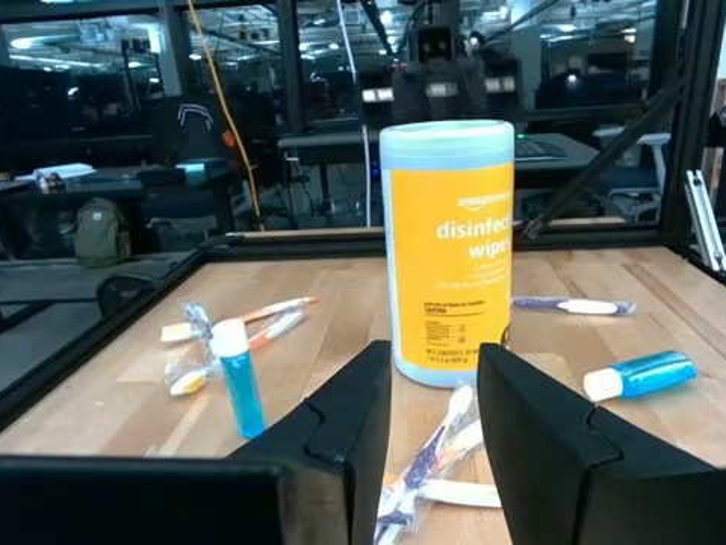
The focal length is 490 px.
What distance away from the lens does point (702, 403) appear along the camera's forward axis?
0.364 meters

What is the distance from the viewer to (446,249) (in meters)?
0.349

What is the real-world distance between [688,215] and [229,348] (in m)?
0.663

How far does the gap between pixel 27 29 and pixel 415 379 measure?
13.341 ft

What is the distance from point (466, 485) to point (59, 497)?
0.304 metres

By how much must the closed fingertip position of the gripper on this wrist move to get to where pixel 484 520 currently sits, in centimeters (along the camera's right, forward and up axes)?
(5.7, 17.6, -12.7)

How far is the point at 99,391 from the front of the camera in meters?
0.456

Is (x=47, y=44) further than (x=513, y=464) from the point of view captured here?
Yes

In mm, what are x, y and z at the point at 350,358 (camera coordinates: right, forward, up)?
(-12, 478, -83)

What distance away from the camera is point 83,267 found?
3677mm

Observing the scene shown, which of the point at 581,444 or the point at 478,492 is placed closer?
the point at 581,444

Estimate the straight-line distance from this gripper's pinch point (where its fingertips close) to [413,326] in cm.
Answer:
27.5

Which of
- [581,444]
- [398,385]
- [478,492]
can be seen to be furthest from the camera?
[398,385]

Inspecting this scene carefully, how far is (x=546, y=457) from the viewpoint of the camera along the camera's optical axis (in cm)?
6.8

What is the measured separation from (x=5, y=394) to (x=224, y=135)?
2942mm

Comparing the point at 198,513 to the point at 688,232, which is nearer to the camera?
the point at 198,513

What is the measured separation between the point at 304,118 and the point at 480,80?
759mm

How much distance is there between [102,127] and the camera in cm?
351.2

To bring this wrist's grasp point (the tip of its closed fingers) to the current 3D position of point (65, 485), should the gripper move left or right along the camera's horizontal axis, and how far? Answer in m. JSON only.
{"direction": "left", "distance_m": 0.037}

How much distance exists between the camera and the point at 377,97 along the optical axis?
1.828ft

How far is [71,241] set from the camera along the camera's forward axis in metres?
3.904

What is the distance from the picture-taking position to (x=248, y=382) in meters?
0.359

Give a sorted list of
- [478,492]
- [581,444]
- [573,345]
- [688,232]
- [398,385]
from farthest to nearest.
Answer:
[688,232]
[573,345]
[398,385]
[478,492]
[581,444]

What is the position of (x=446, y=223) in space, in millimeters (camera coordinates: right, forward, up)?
(59, 342, 34)

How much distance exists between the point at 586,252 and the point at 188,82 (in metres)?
3.288

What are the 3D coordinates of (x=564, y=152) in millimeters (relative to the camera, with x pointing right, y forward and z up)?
(491, 1164, 292)

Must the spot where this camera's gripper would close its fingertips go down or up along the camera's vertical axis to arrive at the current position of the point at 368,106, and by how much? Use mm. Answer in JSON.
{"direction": "up", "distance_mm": 211}
